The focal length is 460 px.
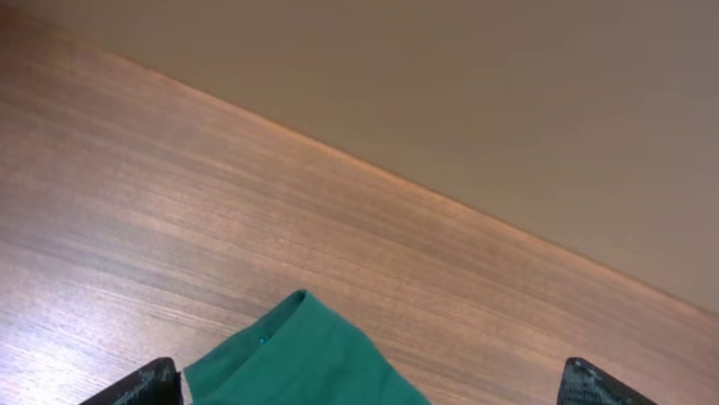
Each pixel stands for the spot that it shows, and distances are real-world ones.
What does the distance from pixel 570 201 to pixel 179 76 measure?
506mm

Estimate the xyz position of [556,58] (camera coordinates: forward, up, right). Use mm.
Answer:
(420, 133, 182)

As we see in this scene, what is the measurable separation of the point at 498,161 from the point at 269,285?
0.295 m

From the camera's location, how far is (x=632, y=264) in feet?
1.965

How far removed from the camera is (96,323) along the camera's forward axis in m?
0.404

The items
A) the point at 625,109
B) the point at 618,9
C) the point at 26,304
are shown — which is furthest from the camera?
the point at 625,109

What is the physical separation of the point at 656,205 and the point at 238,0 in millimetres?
510

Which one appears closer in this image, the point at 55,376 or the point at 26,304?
the point at 55,376

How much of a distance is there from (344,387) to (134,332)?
0.195m

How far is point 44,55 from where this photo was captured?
0.549 metres

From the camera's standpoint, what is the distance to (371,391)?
0.428 metres

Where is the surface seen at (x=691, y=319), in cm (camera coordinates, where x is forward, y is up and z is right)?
(60.4, -16.1, 45.7)

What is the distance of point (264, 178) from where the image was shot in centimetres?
53.8

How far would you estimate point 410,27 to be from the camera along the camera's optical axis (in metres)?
0.441

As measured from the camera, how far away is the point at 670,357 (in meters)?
0.558

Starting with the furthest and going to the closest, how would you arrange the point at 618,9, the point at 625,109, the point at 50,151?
1. the point at 50,151
2. the point at 625,109
3. the point at 618,9

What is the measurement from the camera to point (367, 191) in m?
0.569

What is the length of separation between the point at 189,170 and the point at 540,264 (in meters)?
0.444

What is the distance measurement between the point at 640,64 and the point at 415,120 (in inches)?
8.94

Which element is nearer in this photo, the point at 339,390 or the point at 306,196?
the point at 339,390

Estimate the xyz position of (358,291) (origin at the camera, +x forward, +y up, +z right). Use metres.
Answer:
(0.491, -0.096, -0.001)

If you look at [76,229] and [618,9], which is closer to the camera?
[618,9]

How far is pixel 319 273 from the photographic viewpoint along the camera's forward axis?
49.0cm
